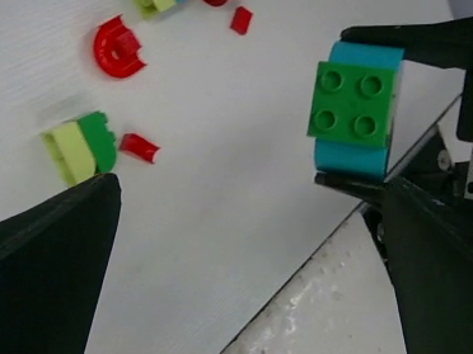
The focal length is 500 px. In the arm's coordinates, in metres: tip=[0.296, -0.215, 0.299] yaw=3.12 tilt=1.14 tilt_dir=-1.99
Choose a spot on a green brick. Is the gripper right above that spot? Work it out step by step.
Green brick: at (351, 112)
Where the gripper would land: (12, 183)
Gap right in the picture ≈ 0.058 m
Gap up in the picture ≈ 0.029 m
Picture right, in the arm's axes = (cos(yaw), sin(yaw)) = (cos(3.12), sin(3.12)) = (-1.000, 0.022)
Picture up, in the arm's axes = (-sin(yaw), cos(yaw)) = (-0.022, -1.000)
Move = gap right × picture right + gap up × picture up = 0.058 × (-1.000, 0.022) + 0.029 × (-0.022, -1.000) = (-0.059, -0.028) m
Goal = tip + move = (0.296, -0.215) + (-0.059, -0.028) = (0.237, -0.243) m
Distance to move = √((-0.059)² + (-0.028)²) = 0.065 m
Lined up (within 0.02 m)? 0.065 ≥ 0.02, so no
